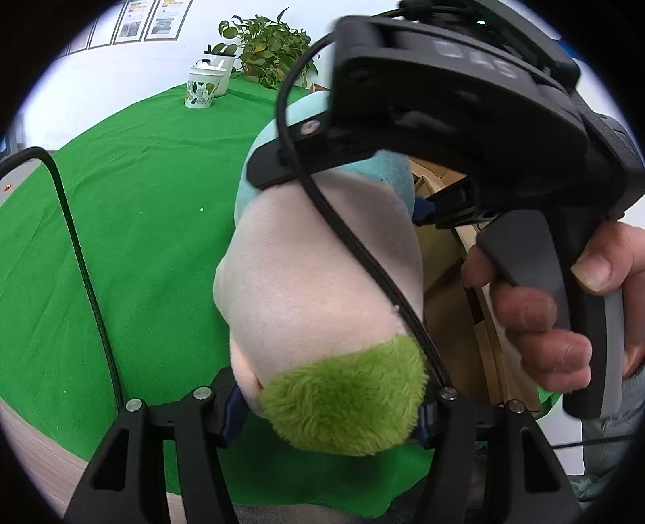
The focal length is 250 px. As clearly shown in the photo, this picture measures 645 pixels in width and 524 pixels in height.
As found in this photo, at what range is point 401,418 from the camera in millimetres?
61

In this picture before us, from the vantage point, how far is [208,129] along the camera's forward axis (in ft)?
0.82

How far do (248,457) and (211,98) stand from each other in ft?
1.53

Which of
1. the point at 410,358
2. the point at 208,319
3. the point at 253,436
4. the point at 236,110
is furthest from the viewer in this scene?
the point at 236,110

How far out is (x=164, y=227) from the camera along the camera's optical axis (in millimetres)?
143

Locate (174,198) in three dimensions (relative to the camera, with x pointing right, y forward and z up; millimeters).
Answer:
(-118, 162, 62)

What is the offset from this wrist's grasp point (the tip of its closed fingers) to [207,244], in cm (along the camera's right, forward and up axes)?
(-7.8, 2.2, 5.7)

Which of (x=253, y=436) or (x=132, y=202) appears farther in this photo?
(x=132, y=202)

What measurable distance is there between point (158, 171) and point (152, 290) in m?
0.12

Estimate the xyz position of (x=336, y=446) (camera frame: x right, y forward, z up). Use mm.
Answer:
(4, 60, -49)

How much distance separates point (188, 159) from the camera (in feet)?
0.65

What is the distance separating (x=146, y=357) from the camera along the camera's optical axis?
0.10m

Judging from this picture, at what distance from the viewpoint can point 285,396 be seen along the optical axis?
0.211 feet

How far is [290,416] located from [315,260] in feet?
0.15

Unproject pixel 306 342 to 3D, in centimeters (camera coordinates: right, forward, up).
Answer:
(-0.5, 6.6, -1.7)

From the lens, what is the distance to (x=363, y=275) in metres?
0.07

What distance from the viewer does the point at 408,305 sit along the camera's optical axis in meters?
0.07

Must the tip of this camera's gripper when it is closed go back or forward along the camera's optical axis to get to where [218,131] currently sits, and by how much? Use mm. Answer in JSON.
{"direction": "forward", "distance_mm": 126}

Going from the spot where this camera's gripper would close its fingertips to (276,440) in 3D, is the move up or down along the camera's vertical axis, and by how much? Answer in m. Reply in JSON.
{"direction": "down", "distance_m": 0.053}

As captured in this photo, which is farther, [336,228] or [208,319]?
[208,319]

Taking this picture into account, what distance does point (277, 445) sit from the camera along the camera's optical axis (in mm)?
110

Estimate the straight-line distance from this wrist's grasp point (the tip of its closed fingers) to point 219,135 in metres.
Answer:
0.28

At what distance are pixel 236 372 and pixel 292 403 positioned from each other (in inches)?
1.04

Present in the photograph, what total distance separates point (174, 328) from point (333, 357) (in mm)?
99

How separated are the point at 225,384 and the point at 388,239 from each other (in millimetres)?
78

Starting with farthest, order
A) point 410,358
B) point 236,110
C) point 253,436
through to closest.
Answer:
1. point 236,110
2. point 253,436
3. point 410,358

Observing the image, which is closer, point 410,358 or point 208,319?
point 410,358
